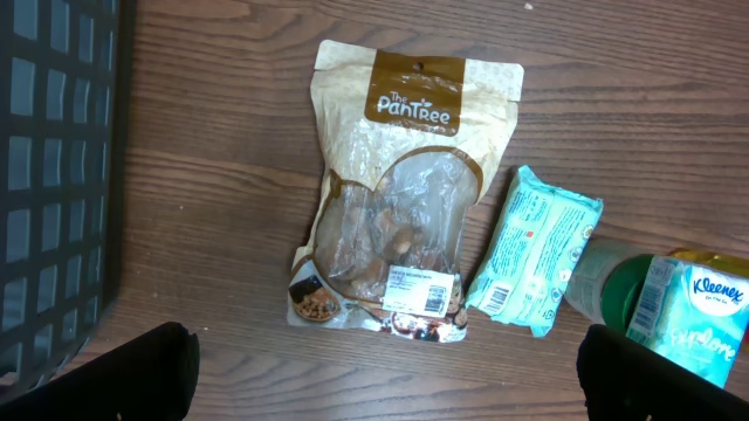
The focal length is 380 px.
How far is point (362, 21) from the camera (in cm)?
29.4
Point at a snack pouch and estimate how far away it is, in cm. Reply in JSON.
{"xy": [417, 112], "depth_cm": 27.6}
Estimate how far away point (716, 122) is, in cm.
31.4
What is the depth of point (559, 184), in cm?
31.6
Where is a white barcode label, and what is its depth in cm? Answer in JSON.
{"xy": [419, 288], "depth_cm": 28.5}
